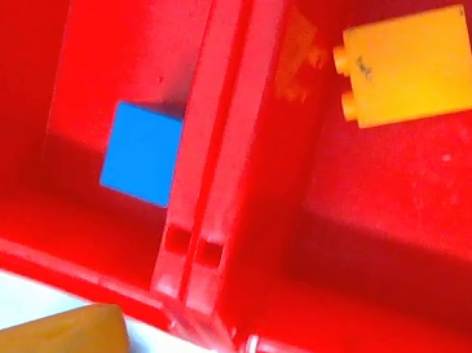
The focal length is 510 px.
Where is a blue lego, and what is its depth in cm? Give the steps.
Location: (141, 155)
Edge pixels: (133, 196), (153, 110)
Span in the image = sqrt((153 - 133)^2 + (196 - 110)^2) = 88 px
Physical span: about 3.2 cm
Distance = focal length * physical span / span in the image = 510 * 3.2 / 88 = 18.5 cm
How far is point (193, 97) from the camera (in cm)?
12.9
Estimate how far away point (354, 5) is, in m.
0.190
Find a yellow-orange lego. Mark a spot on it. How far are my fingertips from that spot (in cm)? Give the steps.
Where the fingertips would meet: pixel (320, 331), depth: about 9.4 cm
Yellow-orange lego: pixel (409, 65), depth: about 15.9 cm
Ahead = object depth - fingertip depth = 15.9 - 9.4 = 6.5 cm
Right of the fingertips: about 2.9 cm
Down from the fingertips: about -6.0 cm
Straight-line distance = sqrt(ahead^2 + right^2 + down^2) = sqrt(6.5^2 + 2.9^2 + (-6.0)^2) = 9.3 cm
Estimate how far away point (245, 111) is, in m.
0.126
